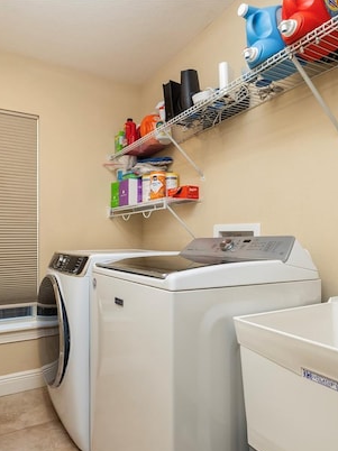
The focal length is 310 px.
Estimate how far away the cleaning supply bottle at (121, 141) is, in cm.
259.8
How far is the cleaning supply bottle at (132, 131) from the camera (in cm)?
244.4
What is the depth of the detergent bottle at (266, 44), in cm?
129.6
